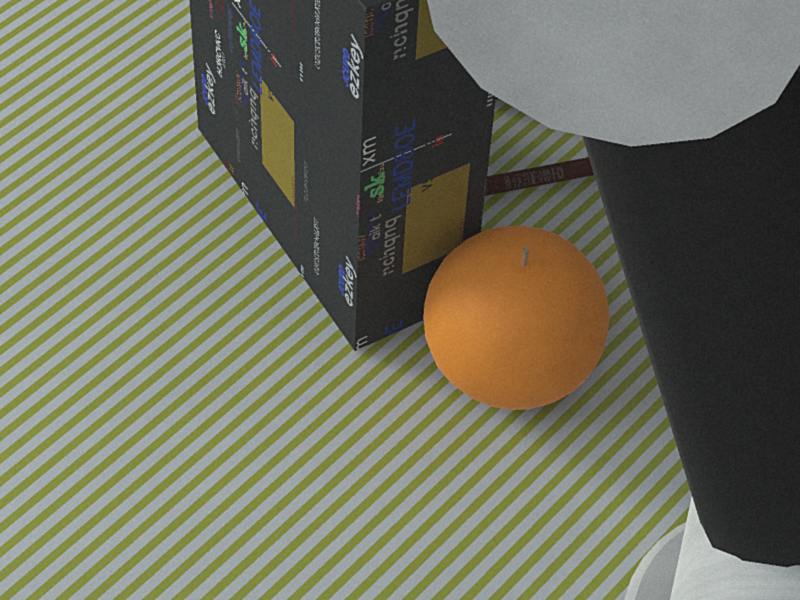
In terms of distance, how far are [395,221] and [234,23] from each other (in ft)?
0.379

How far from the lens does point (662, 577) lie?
747 mm

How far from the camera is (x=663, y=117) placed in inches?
18.21

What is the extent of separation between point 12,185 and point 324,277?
0.557 ft

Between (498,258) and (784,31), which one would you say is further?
(498,258)

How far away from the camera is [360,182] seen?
76.0 cm

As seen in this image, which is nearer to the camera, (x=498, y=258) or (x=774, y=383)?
(x=774, y=383)

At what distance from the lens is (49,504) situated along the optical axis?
2.617 feet

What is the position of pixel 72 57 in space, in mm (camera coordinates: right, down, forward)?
(-168, -124, 960)

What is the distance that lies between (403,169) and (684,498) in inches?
7.48

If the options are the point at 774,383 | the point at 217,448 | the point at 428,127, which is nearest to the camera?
the point at 774,383

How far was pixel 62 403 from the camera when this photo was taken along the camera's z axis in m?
0.829

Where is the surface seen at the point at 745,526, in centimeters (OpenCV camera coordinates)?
(11.4, 7.5, 62.0)

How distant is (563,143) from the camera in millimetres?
936

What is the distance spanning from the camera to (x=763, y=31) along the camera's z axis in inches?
17.03

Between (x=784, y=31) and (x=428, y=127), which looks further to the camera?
(x=428, y=127)

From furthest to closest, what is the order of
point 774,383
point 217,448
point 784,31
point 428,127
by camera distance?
point 217,448, point 428,127, point 774,383, point 784,31

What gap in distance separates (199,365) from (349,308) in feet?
0.241

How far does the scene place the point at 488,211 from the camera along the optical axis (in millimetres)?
907

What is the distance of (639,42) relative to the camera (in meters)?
0.446

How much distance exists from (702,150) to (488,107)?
0.936ft

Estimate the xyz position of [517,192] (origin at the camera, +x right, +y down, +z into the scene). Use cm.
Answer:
(5.7, -5.3, 91.5)
